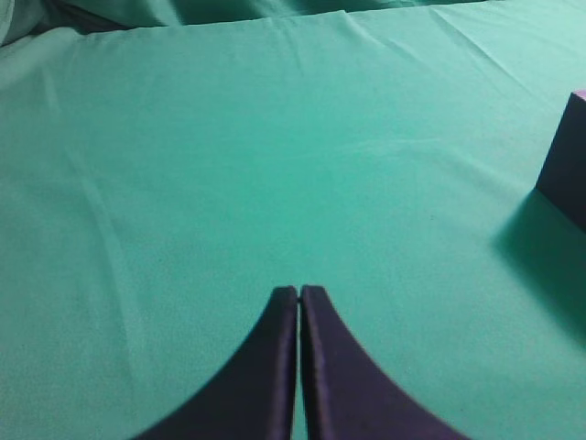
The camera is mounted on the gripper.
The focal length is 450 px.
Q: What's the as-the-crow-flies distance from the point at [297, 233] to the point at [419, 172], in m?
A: Around 0.118 m.
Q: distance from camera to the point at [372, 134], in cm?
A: Around 40.6 cm.
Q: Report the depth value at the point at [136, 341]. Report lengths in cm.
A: Around 26.4 cm.
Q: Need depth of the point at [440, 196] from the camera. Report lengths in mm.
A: Around 341 mm.
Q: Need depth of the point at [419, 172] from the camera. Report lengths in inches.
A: Around 14.3 in.
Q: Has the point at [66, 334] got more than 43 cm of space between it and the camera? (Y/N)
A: N.
